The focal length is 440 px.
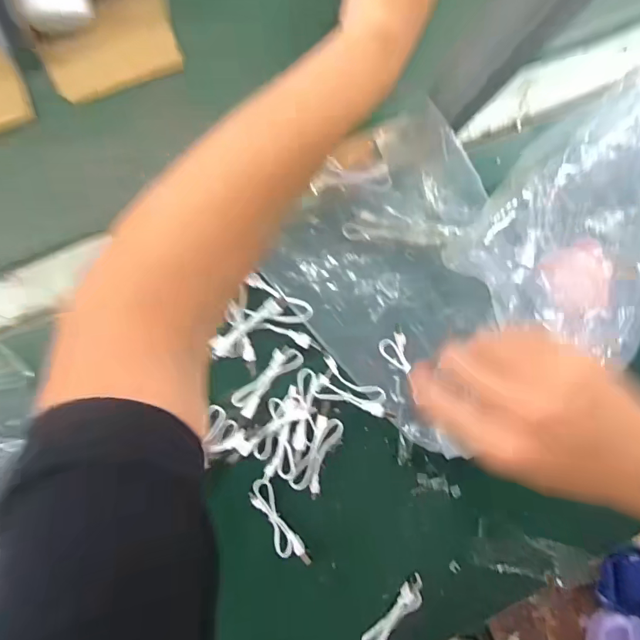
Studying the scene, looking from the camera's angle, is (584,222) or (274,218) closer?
(274,218)

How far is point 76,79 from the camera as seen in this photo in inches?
13.96

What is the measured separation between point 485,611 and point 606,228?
0.360 m

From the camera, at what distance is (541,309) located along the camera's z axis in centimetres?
33.9

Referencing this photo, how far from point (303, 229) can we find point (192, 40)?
0.650ft

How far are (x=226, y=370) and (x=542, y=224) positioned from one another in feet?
0.970

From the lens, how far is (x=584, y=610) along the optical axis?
15.99 inches

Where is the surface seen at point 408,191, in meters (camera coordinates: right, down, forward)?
(0.075, -0.108, 0.374)

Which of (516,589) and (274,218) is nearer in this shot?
(274,218)

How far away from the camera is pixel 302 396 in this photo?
0.360 m

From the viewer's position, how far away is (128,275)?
7.58 inches

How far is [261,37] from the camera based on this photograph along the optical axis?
1.363 ft

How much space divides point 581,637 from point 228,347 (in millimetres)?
431

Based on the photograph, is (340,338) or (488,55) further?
(340,338)

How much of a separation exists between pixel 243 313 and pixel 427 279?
158 mm

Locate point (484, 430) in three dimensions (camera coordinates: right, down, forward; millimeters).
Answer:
(83, 56, 219)

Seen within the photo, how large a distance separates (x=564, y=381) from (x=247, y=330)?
0.229m

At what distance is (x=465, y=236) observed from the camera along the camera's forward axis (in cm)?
34.9

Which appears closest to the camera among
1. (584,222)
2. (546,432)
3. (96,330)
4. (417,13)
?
(96,330)

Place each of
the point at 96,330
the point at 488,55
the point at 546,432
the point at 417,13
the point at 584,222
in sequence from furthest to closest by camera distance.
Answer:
the point at 584,222 > the point at 417,13 > the point at 488,55 > the point at 546,432 > the point at 96,330

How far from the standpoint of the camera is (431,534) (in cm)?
38.4

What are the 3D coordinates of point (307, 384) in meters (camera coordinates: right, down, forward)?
(-0.010, 0.054, 0.363)

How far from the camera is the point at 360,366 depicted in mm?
369
